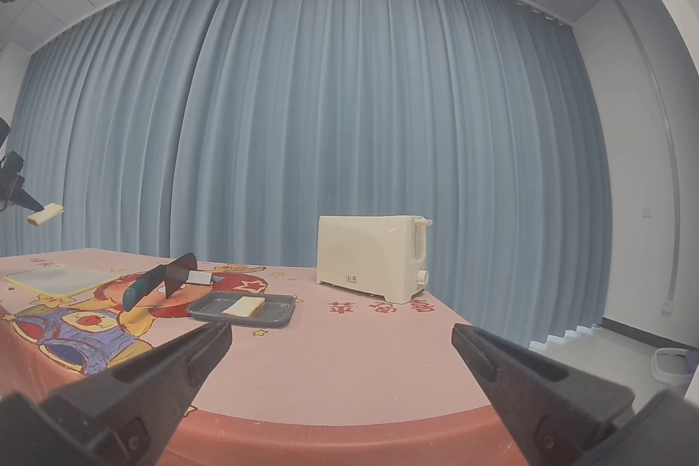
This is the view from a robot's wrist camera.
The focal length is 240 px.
The real-world length of the cream toaster comes to approximately 0.238 m.
The segment joining the cream toaster at <375, 255> and the knife at <176, 272> has a length of 0.386 m.
Side to side, the width of the cream toaster is about 0.150 m.
Looking through the camera, the cream toaster is about 0.440 m away.
The picture puts the knife at <176, 272> at a depth of 0.389 m.
